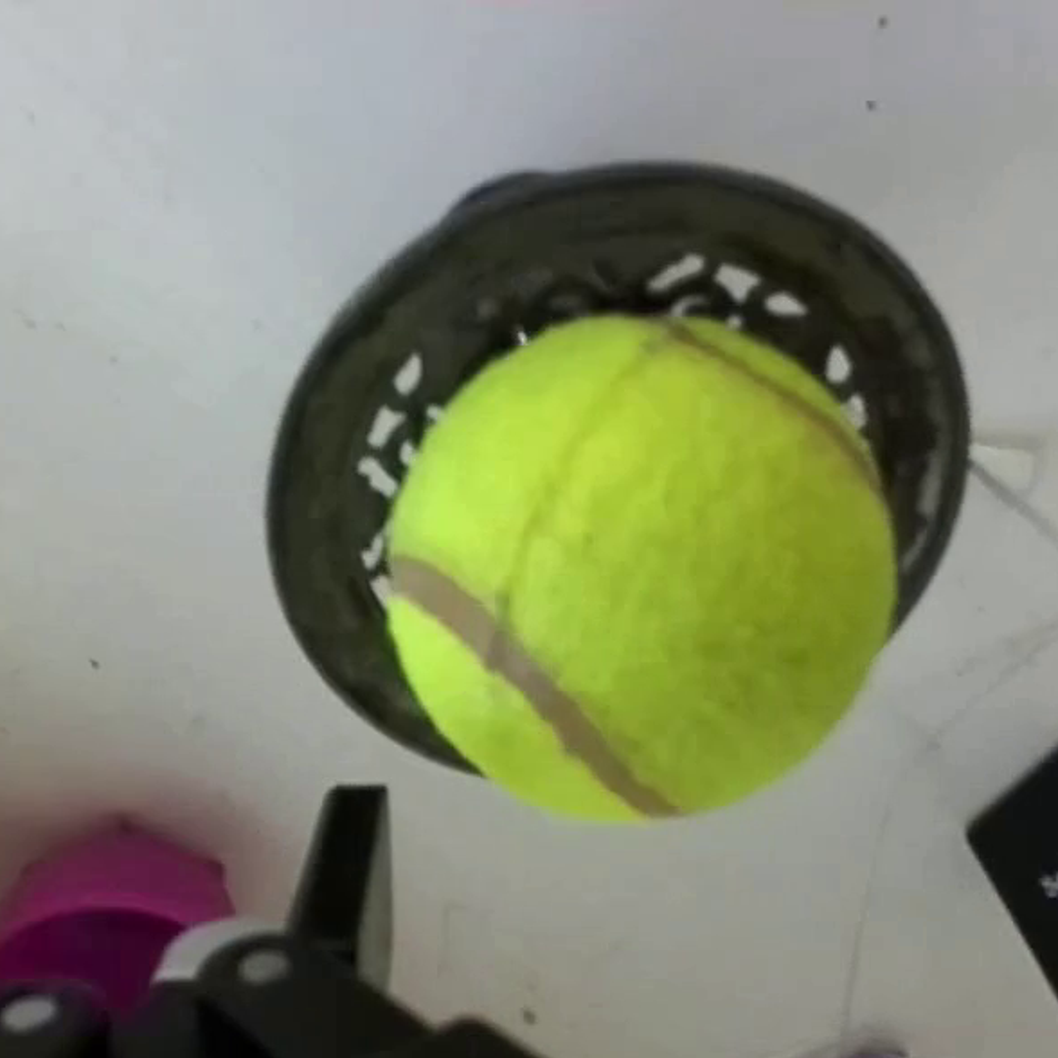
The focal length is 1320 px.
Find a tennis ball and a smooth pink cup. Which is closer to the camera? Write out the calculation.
Tennis ball: pixel (643, 537), depth ≈ 13.7 cm
Smooth pink cup: pixel (146, 902), depth ≈ 28.3 cm
Depths: 13.7 < 28.3
Closer: tennis ball
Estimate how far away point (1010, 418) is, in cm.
27.4
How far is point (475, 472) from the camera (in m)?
0.145
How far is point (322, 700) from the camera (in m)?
0.295
